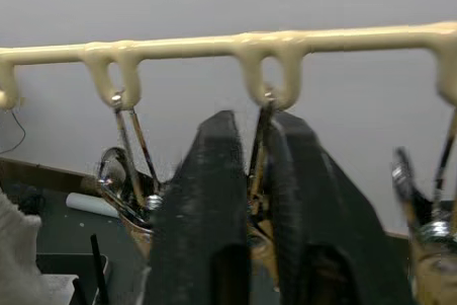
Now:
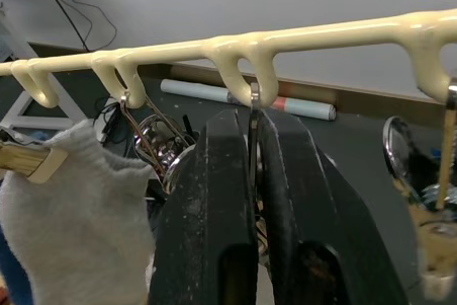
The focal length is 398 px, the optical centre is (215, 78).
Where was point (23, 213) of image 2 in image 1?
moved
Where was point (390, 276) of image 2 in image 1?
on the gripper
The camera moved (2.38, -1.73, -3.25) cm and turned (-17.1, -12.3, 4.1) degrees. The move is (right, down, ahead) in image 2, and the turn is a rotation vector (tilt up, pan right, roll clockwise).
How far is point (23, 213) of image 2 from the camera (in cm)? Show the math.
In image 1: it moved, so can't triangulate
Depth ≈ 19.1 cm
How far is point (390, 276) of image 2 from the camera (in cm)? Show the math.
In image 1: it moves with the camera, so can't triangulate
Depth ≈ 5.8 cm
